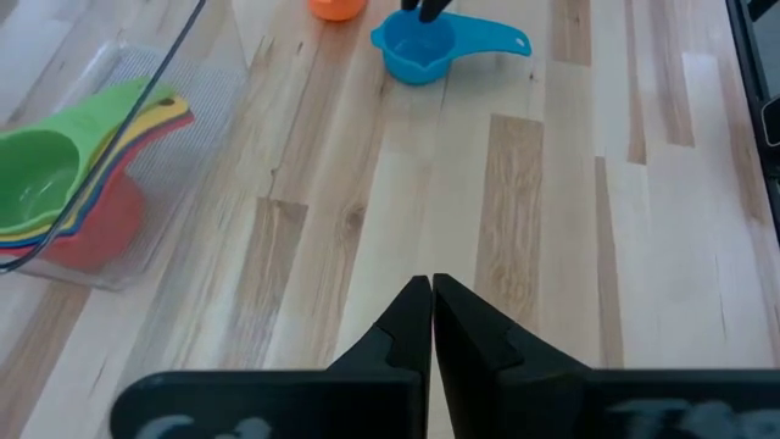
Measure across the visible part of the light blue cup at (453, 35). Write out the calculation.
True size ≈ 10.2 cm
Opposite edges: (383, 55), (499, 23)
Size in pixels = √((499 - 383)² + (55 - 23)²) = 120 px
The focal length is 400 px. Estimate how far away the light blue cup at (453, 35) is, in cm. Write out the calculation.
Distance from the camera = focal length × true size / size in pixels = 400 × 10.2 / 120 = 34.0 cm
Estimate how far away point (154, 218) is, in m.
0.294
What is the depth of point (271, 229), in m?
0.295
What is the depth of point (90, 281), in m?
0.274
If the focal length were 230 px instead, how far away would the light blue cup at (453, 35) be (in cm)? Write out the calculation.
Distance from the camera = focal length × true size / size in pixels = 230 × 10.2 / 120 = 19.6 cm
